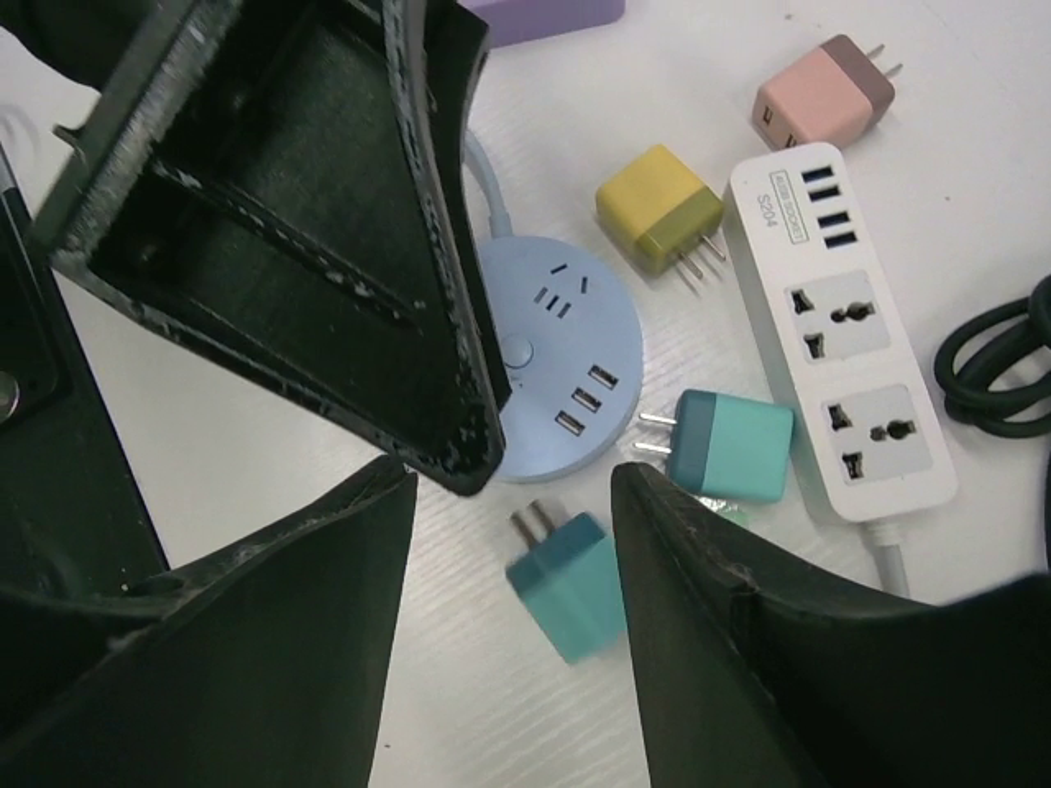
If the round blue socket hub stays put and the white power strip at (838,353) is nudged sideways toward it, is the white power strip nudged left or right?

left

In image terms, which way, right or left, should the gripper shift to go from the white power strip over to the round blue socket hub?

left

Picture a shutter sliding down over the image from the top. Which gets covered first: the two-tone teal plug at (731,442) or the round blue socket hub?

the round blue socket hub

